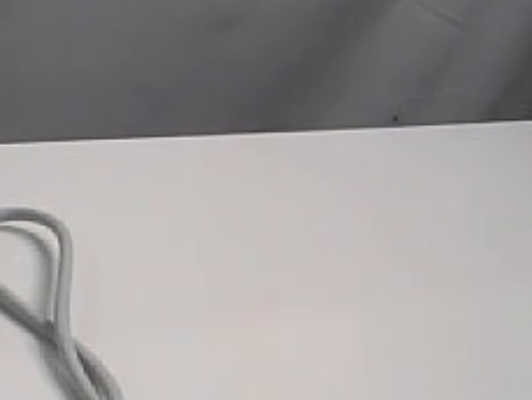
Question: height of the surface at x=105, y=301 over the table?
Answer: It's 0 mm up.

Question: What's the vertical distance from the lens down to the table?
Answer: It's 275 mm up.

